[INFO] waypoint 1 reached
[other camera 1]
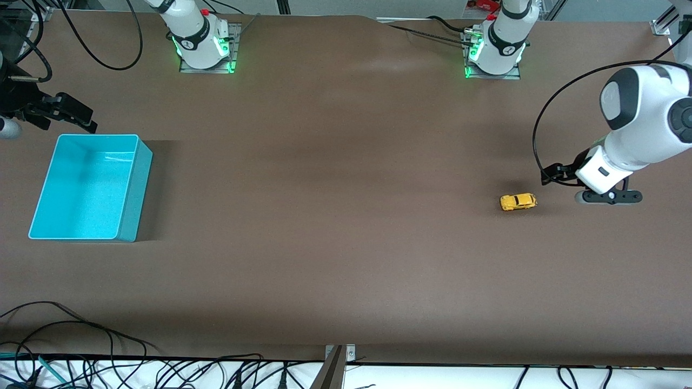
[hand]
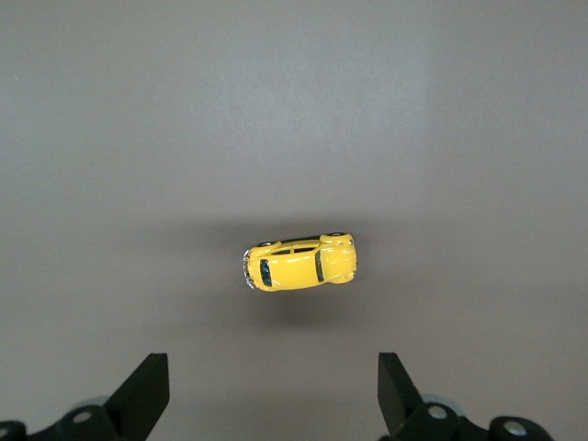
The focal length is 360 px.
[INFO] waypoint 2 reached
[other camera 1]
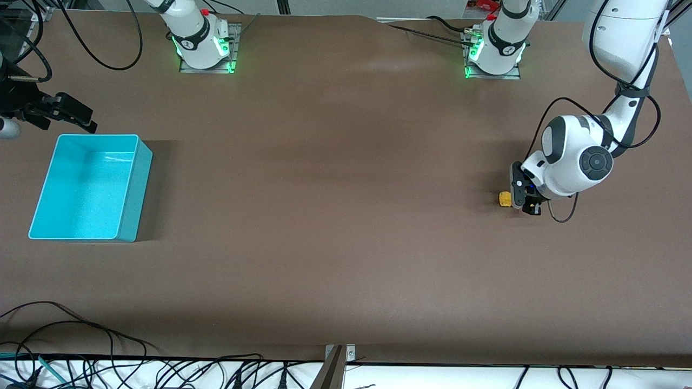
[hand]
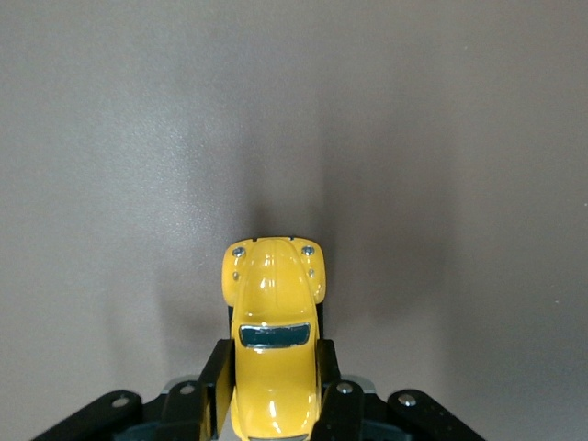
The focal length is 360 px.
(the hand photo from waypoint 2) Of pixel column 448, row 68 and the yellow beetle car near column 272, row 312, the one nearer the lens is the yellow beetle car near column 272, row 312.
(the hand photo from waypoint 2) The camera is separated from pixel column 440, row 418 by ninety-nine millimetres.
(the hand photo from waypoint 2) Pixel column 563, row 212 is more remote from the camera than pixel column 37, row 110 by thirty millimetres.
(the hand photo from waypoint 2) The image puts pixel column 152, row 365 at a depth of one hundred seventy-seven millimetres.
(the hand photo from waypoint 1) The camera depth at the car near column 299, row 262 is three hundred twenty-five millimetres.
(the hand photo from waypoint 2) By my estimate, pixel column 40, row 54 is one hundred fifty-seven millimetres from the camera.
